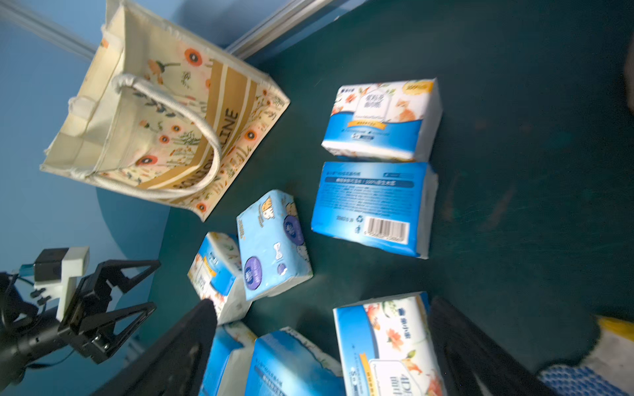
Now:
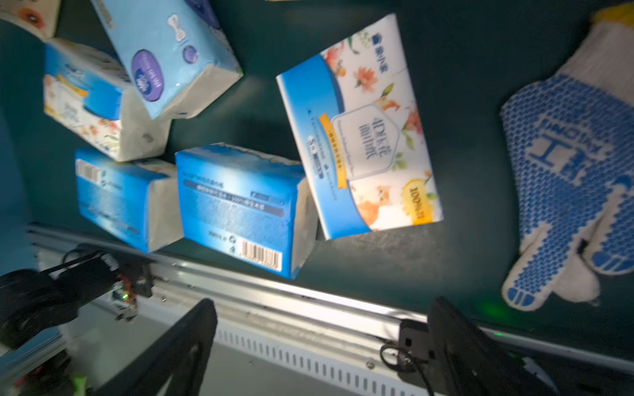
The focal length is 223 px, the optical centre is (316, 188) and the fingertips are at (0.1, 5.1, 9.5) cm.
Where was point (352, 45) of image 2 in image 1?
[384, 309]
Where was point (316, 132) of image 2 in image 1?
[357, 366]
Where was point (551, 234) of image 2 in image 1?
out of view
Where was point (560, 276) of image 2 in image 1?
out of view
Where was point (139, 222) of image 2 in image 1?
[213, 387]
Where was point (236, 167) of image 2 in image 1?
[295, 370]
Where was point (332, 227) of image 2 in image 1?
out of view
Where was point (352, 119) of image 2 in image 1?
[384, 367]
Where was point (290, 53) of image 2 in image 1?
[347, 271]
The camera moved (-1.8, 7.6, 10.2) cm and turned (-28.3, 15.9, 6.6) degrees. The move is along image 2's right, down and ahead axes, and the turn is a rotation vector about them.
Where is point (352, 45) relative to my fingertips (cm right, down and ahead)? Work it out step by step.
Match in image 1: (384, 309)
Lens distortion: small, but non-square pixels can throw off triangulation
Depth by eye ≈ 14.7 cm
Right of the camera ≈ 2.4 cm
Down from the camera ≈ -8.8 cm
Offset = (right, down, depth) - fingertips = (2.4, -8.8, 14.7) - (0.1, 5.1, 9.5) = (2.3, -13.9, 5.2) cm
If I closed now, would that point be between the fingertips? no
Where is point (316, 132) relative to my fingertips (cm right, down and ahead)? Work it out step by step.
Match in image 1: (357, 366)
Lens distortion: small, but non-square pixels can throw off triangulation
Depth by eye ≈ 16.8 cm
Right of the camera ≈ 0.0 cm
Down from the camera ≈ -3.9 cm
Offset = (right, down, depth) - fingertips = (0.0, -3.9, 16.8) - (0.1, 5.1, 9.5) = (-0.1, -9.0, 7.3) cm
If I closed now, would that point be between the fingertips? no
